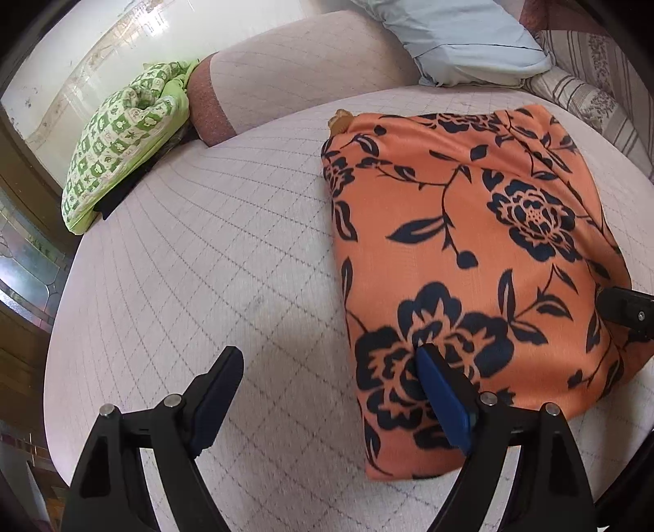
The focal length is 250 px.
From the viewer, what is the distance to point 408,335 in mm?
131

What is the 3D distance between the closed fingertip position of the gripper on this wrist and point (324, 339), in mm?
63

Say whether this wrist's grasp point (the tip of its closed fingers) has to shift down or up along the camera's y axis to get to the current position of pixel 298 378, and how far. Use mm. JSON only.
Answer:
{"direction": "down", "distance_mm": 38}

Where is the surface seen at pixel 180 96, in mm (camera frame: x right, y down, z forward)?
(-317, -403, 367)

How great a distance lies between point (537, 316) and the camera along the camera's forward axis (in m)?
0.108

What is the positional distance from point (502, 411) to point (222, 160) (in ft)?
1.625

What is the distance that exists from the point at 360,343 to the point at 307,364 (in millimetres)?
63

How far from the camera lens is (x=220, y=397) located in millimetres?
85

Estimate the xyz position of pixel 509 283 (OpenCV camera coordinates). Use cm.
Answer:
(10.9, 0.1, 12.2)

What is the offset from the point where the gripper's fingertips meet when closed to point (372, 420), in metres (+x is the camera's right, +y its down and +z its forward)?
(0.024, 0.038, -0.014)

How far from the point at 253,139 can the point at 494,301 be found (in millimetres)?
463

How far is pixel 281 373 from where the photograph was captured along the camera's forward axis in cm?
18.6

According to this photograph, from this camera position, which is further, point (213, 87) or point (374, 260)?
point (213, 87)

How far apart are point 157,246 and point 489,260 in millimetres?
408

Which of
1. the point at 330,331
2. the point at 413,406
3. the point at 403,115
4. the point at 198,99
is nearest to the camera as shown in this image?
the point at 413,406

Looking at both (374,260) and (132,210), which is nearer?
(374,260)

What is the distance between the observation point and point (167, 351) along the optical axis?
222 mm

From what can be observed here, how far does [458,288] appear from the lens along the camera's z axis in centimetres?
13.3

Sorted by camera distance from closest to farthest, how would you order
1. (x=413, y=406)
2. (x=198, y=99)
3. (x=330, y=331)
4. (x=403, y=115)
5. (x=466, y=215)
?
(x=413, y=406)
(x=466, y=215)
(x=330, y=331)
(x=403, y=115)
(x=198, y=99)

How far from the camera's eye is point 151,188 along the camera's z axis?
42.9 centimetres

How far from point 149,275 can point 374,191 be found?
12.36 inches

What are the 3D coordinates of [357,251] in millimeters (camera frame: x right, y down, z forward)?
(21, -20, 167)

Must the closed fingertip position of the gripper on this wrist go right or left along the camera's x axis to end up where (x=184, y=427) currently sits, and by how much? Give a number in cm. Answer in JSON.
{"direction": "left", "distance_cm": 4.5}

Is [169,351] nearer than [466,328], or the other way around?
[466,328]

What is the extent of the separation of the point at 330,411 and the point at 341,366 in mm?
35

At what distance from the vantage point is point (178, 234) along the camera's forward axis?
0.319 meters

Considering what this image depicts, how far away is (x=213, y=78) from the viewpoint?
372 millimetres
